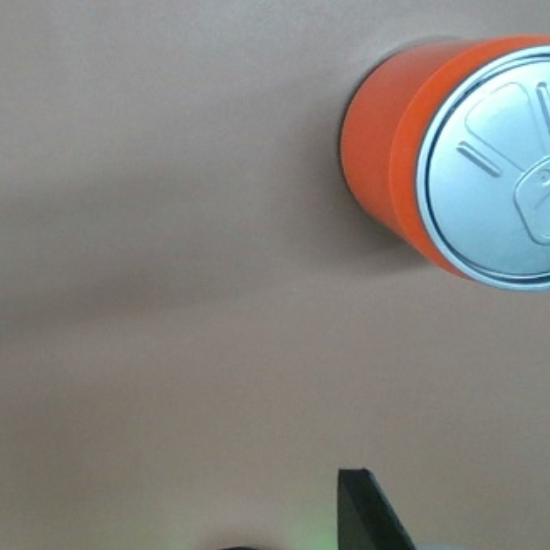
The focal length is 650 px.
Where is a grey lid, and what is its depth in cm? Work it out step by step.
Location: (542, 161)
Opposite edges: (541, 47), (541, 287)
Size in the image = 287 − 47 = 240 px
True size ≈ 16.1 cm
Distance = focal length × true size / size in the image = 650 × 16.1 / 240 = 43.6 cm
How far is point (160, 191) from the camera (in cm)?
63.7
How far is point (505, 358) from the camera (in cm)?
67.9
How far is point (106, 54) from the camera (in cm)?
60.3
